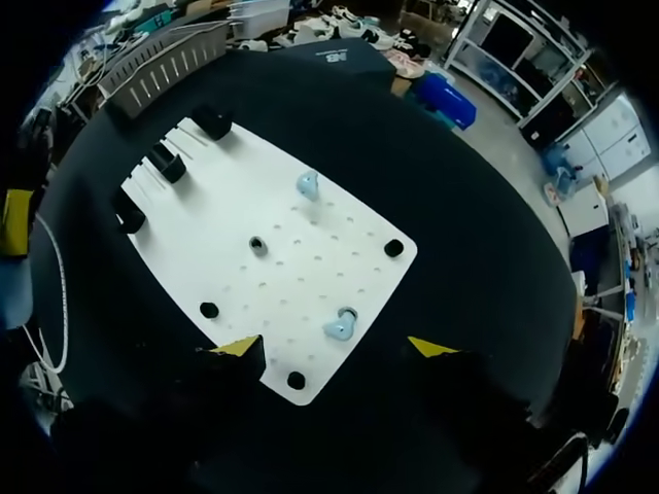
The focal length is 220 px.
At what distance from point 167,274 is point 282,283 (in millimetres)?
102

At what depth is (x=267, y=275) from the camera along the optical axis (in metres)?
0.152

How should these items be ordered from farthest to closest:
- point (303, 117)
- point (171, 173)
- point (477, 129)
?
point (477, 129) → point (303, 117) → point (171, 173)

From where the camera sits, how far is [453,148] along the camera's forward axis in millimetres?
214

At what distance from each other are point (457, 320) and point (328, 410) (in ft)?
0.441

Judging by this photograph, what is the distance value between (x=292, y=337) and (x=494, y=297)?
7.81 inches

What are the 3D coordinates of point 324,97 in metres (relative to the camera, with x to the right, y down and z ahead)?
(-0.011, -0.194, 0.209)

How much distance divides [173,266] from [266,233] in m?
0.086

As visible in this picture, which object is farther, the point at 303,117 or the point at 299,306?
the point at 303,117

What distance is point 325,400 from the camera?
0.466ft

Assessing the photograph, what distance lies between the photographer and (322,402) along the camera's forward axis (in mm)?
141

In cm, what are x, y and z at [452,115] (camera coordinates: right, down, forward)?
(61.3, -74.0, 82.3)

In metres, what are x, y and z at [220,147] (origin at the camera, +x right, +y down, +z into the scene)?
(-0.110, -0.107, 0.170)

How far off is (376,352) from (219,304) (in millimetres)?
124

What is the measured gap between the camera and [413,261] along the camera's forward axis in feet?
0.571

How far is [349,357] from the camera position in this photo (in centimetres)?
15.2

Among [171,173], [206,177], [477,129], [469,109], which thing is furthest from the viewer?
[477,129]

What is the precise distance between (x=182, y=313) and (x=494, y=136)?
7.782 ft

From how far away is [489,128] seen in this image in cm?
140.0

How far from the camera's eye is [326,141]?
191 mm

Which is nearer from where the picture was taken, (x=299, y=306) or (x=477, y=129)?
(x=299, y=306)

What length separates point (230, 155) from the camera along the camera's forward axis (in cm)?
16.9

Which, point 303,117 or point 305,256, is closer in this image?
point 305,256
